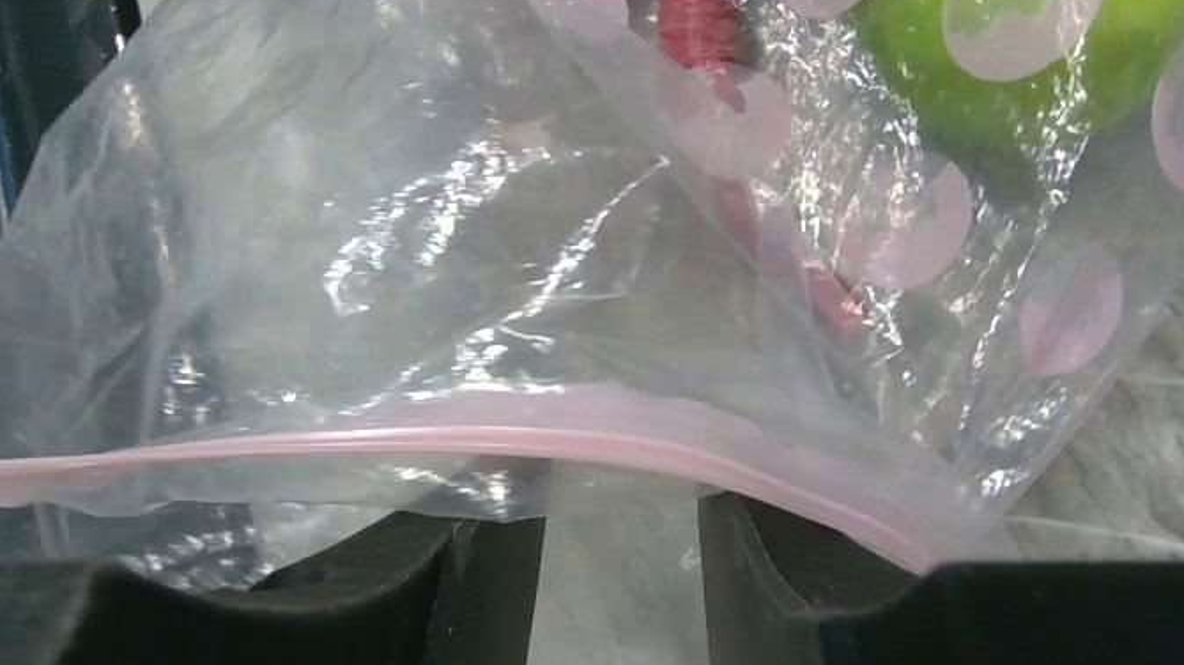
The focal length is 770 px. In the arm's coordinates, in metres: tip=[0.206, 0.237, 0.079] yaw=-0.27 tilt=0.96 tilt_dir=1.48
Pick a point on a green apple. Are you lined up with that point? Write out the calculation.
Green apple: at (1029, 16)
Spot straight below the gripper: (691, 422)
Error right in the image: about 0.076 m
Error up in the image: about 0.075 m
Image right, in the arm's axes = (cos(yaw), sin(yaw)) = (cos(-0.27), sin(-0.27)) = (0.964, -0.267)
Image up, in the arm's axes = (-sin(yaw), cos(yaw)) = (0.267, 0.964)
Move = error right * image right + error up * image up = 0.076 * (0.964, -0.267) + 0.075 * (0.267, 0.964) = (0.093, 0.052) m
New position = tip + move = (0.206, 0.237) + (0.093, 0.052) = (0.299, 0.289) m
Distance to move = sqrt(0.093^2 + 0.052^2) = 0.107 m
Lined up (within 0.02 m)? 0.107 >= 0.02, so no
